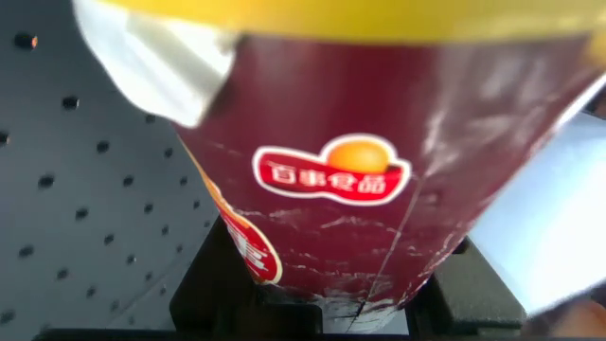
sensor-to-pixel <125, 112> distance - 14 centimeters
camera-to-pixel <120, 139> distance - 14 centimeters
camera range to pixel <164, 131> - 16 centimeters
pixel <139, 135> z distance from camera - 15 centimeters
